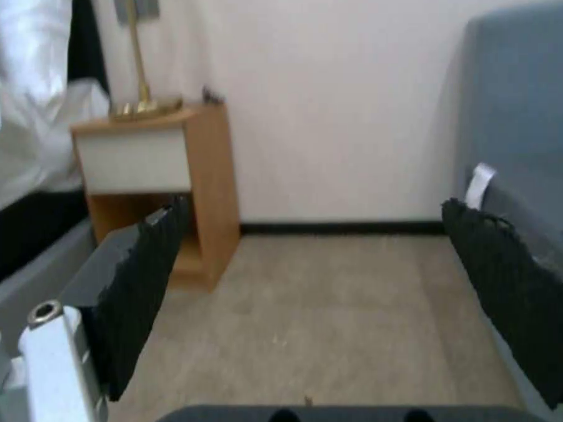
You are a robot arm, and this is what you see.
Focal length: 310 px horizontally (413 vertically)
I want to know how far the spot at pixel [313, 325] is from the camera. Give it in centimetres. Digits only. -> 85
checking depth order, the spot at pixel [270, 55] or the spot at pixel [455, 381] nearer the camera? -> spot at pixel [455, 381]
Report the depth value at the spot at pixel [392, 281]. Give it in centimetres. Digits only. -> 96
Find the depth of the spot at pixel [514, 192]. Give it in centimetres. Digits only. -> 60
Which is at a greater distance from the camera, the spot at pixel [503, 249] or the spot at pixel [96, 225]? -> spot at pixel [96, 225]
